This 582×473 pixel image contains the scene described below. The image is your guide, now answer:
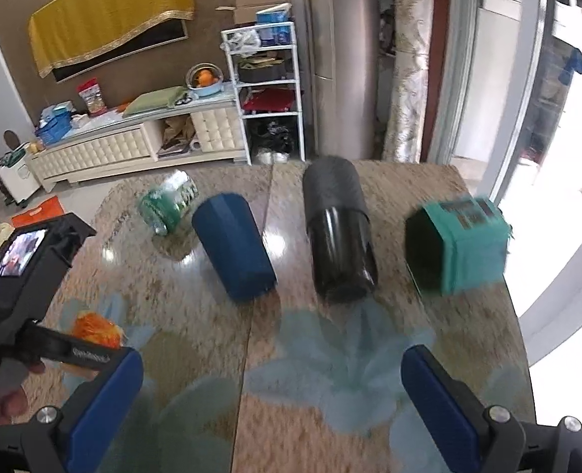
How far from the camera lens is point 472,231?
258 millimetres

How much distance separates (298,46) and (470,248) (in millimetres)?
1415

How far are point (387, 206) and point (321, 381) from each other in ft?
0.852

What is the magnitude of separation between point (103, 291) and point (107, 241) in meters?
0.100

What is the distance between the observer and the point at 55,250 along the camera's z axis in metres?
0.154

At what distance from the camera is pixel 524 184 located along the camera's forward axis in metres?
1.511

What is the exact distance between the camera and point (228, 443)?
23.4 centimetres

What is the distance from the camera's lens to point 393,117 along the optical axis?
1359 millimetres

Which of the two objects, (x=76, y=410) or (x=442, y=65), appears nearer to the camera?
(x=76, y=410)

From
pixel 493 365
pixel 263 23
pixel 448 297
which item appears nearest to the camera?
pixel 493 365

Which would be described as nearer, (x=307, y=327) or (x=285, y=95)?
(x=307, y=327)

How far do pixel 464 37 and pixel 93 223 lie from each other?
4.918 ft

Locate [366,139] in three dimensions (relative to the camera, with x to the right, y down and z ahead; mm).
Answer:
(403, -519, 1559)

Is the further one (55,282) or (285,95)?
(285,95)

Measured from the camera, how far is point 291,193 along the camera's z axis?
455mm

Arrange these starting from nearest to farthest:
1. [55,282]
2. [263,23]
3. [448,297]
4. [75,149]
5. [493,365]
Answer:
[55,282] → [493,365] → [448,297] → [263,23] → [75,149]

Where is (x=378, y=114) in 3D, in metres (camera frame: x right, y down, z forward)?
(0.488, -0.679, 1.577)

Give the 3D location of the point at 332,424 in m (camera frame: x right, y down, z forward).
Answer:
(0.040, 0.170, 0.242)

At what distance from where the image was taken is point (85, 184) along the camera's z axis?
6.258 ft

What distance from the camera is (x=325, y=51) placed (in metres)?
1.236

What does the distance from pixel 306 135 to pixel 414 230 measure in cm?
142.7

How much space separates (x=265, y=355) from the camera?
29.4 centimetres

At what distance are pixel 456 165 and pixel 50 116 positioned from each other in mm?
2708
